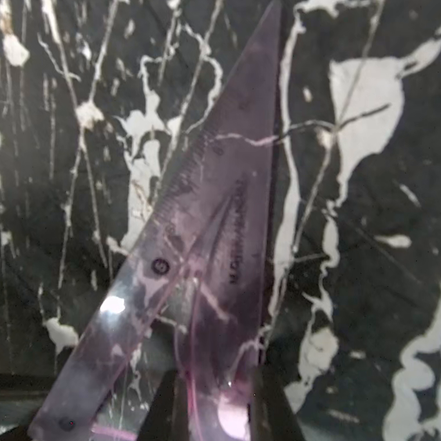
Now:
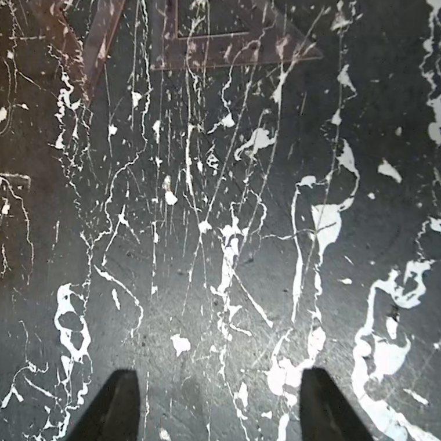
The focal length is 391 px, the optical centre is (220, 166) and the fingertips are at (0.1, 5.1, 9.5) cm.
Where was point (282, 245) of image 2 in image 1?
[256, 160]
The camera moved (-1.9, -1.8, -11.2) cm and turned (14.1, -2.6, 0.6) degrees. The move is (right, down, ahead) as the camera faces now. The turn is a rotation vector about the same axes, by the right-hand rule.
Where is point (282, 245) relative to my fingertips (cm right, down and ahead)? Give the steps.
Same point in image 1: (256, 160)
Lens distortion: small, but non-square pixels can throw off triangulation
Depth ≈ 19.6 cm
Right of the camera ≈ 3.1 cm
Down from the camera ≈ 3.7 cm
From the fingertips = (right, down, depth) − fingertips = (3.1, 3.7, 19.6) − (0.1, 5.1, 9.5) = (3.0, -1.4, 10.1) cm
Between the fingers? no
